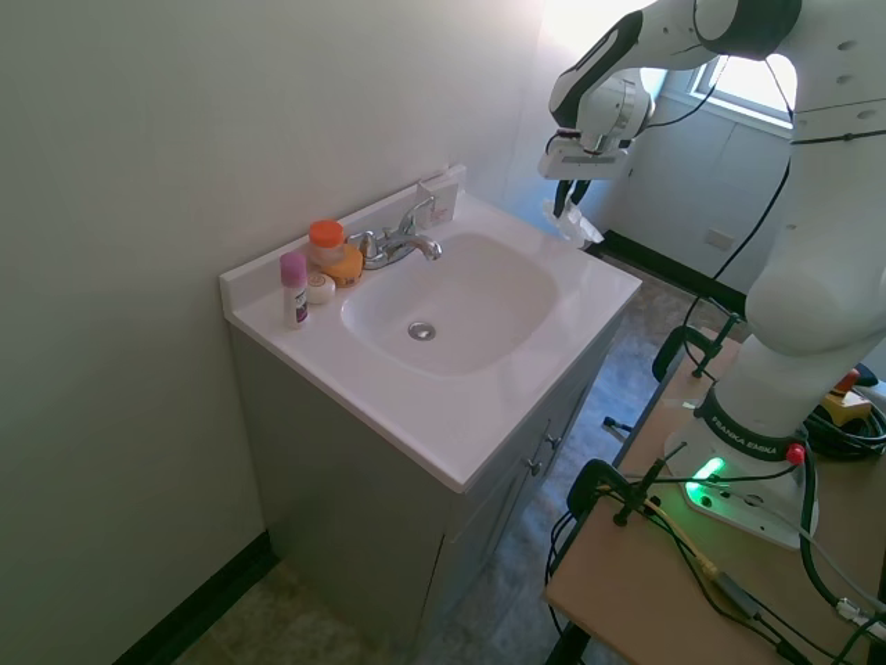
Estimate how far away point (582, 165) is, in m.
1.114
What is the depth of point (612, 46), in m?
0.800
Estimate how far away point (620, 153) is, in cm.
112.3
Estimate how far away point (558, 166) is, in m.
1.094
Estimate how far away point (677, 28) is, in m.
0.718
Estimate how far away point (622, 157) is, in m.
1.134
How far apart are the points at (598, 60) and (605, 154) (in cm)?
30.6
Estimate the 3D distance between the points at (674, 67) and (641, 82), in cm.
17.9
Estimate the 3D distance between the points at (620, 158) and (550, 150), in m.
0.176
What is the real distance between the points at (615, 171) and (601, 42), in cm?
36.8
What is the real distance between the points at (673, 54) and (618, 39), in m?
0.086
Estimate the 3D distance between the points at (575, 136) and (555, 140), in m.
0.043
